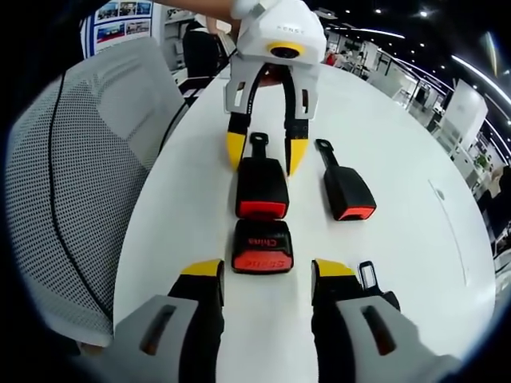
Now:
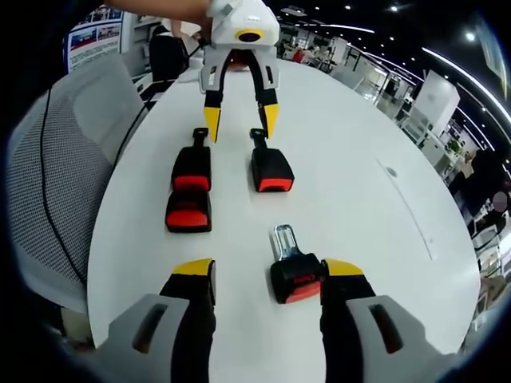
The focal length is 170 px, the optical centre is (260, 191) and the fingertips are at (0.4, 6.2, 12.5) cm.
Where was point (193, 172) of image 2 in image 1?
[265, 192]
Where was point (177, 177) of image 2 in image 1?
[244, 200]
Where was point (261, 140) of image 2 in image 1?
[330, 156]
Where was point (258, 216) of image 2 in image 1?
[335, 249]
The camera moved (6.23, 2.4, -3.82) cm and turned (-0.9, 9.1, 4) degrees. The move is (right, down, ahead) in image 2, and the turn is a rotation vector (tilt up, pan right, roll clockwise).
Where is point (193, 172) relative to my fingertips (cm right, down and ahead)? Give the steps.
In image 1: (265, 192)
Lens distortion: too large to triangulate
Depth by eye ≈ 18.9 cm
Right of the camera ≈ -7.9 cm
Down from the camera ≈ -2.2 cm
From the fingertips = (right, down, depth) - fingertips = (-7.9, -2.2, 18.9) - (0.4, 6.2, 12.5) = (-8.3, -8.4, 6.4) cm
Would the fingertips close on that exact spot? no
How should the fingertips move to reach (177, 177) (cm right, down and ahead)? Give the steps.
In image 1: (244, 200)
Lens distortion: too large to triangulate
Depth by eye ≈ 18.3 cm
Right of the camera ≈ -9.8 cm
Down from the camera ≈ -1.6 cm
From the fingertips = (right, down, depth) - fingertips = (-9.8, -1.6, 18.3) - (0.4, 6.2, 12.5) = (-10.2, -7.8, 5.8) cm
Would the fingertips close on that exact spot? no
